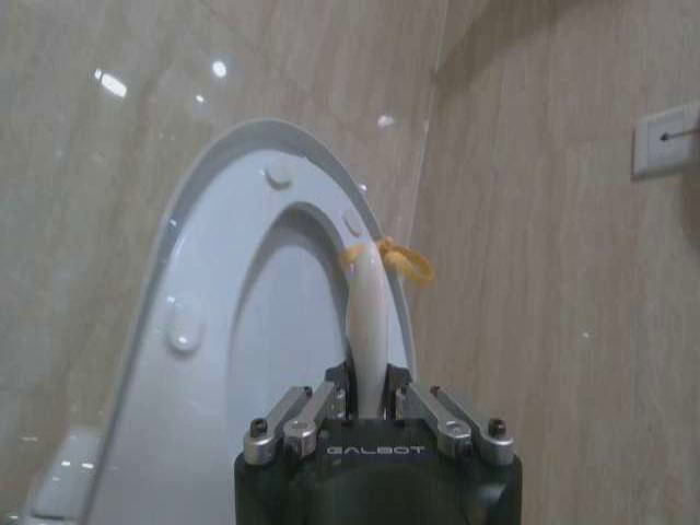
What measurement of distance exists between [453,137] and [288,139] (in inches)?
24.68

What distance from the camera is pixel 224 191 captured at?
0.422 metres

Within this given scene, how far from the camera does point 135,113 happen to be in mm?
592

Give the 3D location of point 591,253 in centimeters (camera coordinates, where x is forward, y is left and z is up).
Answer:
(65.3, -45.3, 2.2)

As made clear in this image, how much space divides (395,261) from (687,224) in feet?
1.543

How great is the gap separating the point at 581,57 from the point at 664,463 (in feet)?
2.062

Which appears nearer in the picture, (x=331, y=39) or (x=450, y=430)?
(x=450, y=430)

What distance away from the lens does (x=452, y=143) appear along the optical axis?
1011 mm

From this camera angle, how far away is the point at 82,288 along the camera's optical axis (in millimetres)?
520

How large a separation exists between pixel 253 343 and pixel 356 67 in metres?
0.689

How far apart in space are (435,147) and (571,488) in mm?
741

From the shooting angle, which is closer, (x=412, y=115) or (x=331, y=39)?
(x=331, y=39)

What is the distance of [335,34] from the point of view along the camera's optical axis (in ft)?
2.925

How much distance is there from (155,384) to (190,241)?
0.380 feet

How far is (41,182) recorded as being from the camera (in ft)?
1.646

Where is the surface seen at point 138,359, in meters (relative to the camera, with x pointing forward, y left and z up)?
(0.307, 0.184, -0.059)

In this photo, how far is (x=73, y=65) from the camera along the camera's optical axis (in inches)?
21.39

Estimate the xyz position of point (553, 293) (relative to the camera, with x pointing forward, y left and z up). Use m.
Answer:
(0.684, -0.400, -0.037)

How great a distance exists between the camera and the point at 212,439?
1.100ft

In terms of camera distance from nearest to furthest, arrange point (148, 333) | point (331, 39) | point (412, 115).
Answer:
point (148, 333) < point (331, 39) < point (412, 115)

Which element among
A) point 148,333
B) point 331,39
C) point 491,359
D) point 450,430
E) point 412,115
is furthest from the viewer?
point 412,115

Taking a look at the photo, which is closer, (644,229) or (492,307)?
(644,229)

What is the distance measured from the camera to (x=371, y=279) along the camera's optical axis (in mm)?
188
